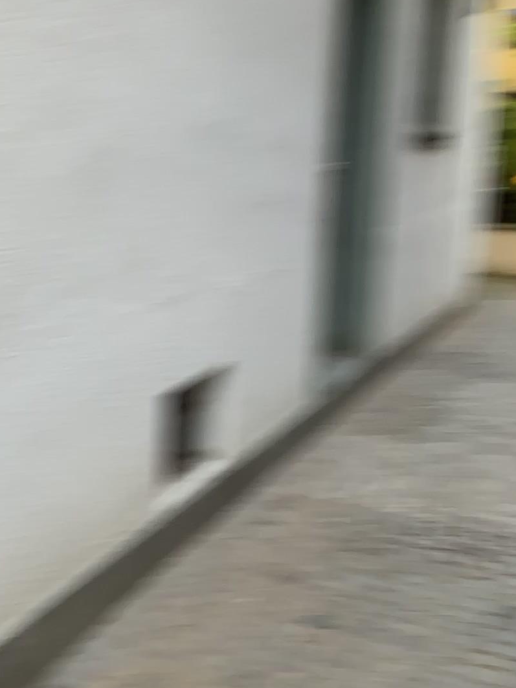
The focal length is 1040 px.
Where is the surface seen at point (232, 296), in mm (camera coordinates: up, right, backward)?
(141, -75, -3075)

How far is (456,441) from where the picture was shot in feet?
15.6

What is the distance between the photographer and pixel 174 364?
274 centimetres

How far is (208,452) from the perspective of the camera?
3.09 metres

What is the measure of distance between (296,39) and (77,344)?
1.54m

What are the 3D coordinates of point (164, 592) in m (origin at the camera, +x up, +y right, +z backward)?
(-0.76, -0.29, -3.26)

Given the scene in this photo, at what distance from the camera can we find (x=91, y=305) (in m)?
2.30

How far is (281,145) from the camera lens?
3.31m

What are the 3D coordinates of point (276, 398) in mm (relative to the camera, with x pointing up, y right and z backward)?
(-197, 67, -3842)

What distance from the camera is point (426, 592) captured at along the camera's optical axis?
3453mm

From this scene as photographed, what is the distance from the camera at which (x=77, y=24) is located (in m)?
2.11

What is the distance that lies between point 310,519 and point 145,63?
2.13 meters

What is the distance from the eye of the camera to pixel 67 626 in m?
2.67

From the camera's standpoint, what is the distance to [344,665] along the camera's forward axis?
289 centimetres

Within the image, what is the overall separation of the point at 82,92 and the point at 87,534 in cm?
101
